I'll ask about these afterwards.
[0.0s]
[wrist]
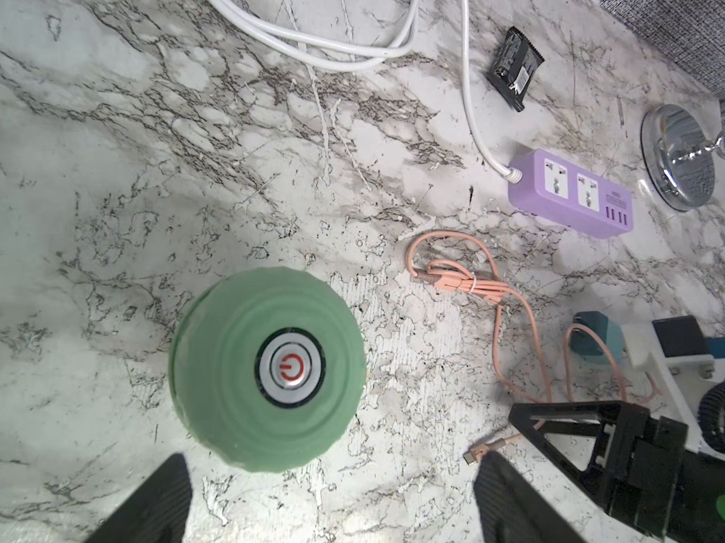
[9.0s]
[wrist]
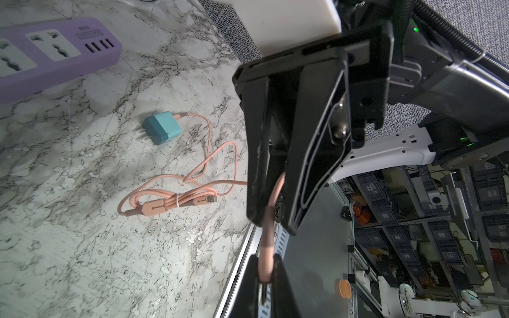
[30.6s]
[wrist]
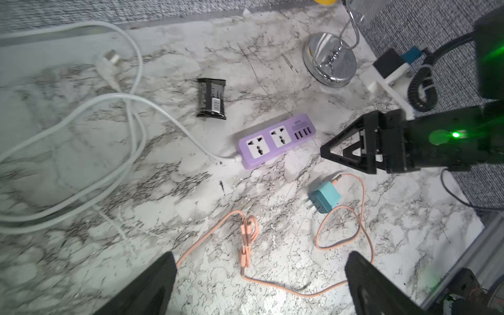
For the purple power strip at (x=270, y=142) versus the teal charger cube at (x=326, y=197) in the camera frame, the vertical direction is up.
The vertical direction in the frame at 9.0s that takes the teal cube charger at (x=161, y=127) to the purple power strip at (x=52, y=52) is up.
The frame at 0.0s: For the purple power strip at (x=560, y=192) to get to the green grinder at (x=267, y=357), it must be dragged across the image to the left.
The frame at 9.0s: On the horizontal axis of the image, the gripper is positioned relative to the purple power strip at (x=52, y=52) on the right.
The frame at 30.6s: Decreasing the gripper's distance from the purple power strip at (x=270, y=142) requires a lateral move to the right.
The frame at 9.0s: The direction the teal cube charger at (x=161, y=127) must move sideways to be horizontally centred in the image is right.
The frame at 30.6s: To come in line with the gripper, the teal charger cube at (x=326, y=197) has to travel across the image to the left.
